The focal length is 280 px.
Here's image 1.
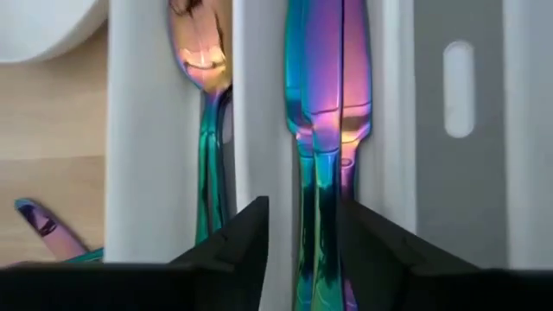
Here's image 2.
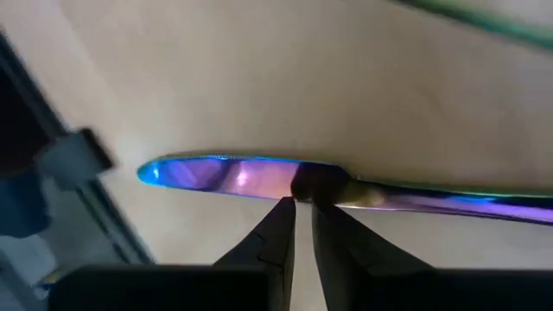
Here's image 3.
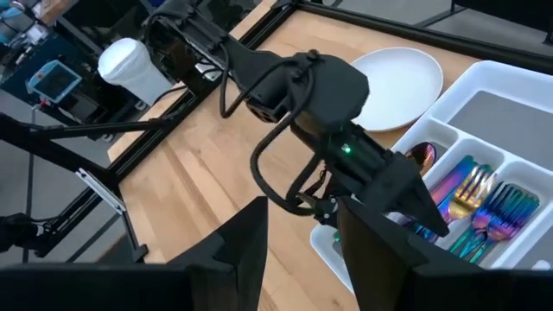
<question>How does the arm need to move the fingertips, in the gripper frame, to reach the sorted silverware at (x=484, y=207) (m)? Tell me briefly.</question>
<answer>0.25 metres right, 0.12 metres down and 0.21 metres forward, gripper frame.</answer>
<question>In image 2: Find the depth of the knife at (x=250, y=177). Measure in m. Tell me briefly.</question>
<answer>That's 0.12 metres.</answer>
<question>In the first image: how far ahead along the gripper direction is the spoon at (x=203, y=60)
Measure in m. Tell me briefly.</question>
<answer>Around 0.06 metres forward.</answer>
